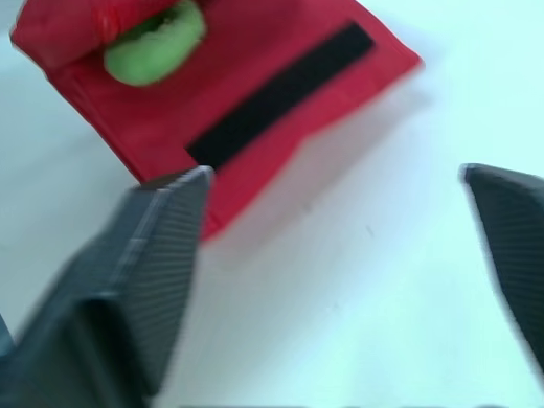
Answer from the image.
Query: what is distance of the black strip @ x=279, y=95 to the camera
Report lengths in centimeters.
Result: ~22.0 cm
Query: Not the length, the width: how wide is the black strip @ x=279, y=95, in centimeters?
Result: ~2.1 cm
